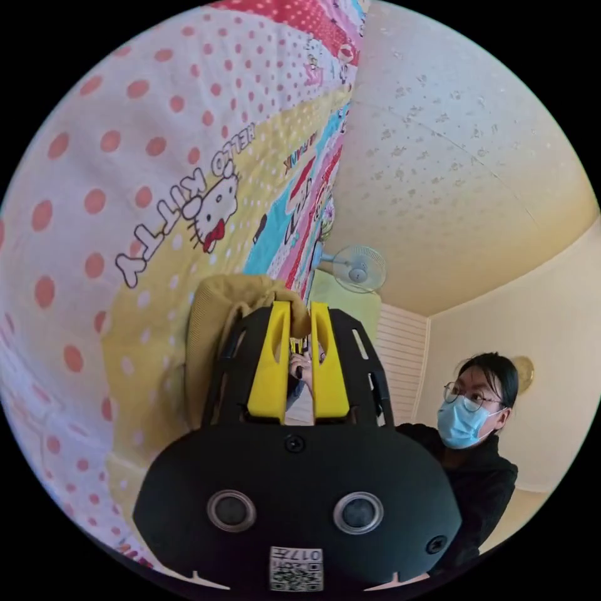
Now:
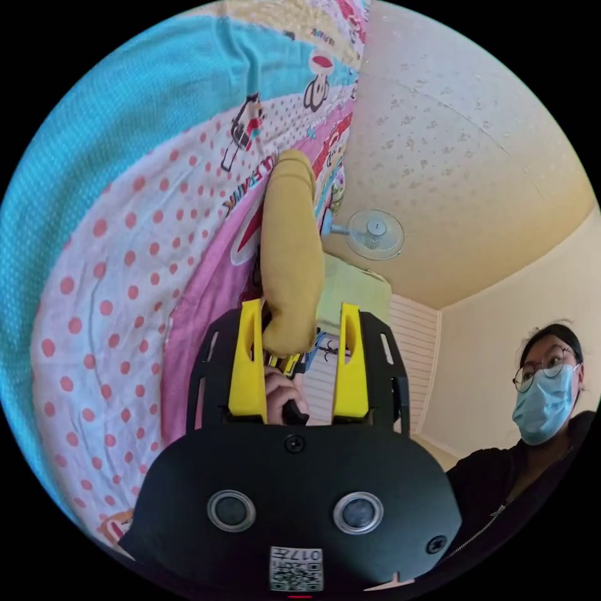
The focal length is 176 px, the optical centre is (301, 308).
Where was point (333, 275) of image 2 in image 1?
[325, 291]
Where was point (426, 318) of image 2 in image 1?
[415, 325]
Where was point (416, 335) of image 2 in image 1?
[405, 342]
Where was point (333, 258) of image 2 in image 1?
[324, 273]
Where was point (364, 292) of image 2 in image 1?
[354, 305]
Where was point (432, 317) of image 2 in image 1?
[421, 324]
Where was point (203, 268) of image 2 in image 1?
hidden
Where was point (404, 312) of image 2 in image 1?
[394, 320]
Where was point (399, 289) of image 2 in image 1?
[388, 299]
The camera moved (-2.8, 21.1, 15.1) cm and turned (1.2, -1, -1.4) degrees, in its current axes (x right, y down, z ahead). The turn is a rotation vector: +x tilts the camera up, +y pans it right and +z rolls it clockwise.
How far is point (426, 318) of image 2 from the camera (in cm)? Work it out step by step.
Same point in image 1: (415, 325)
Lens distortion: too large to triangulate
Depth by eye ≈ 229.3 cm
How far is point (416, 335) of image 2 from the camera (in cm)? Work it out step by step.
Same point in image 1: (405, 342)
Lens distortion: too large to triangulate
Depth by eye ≈ 222.5 cm
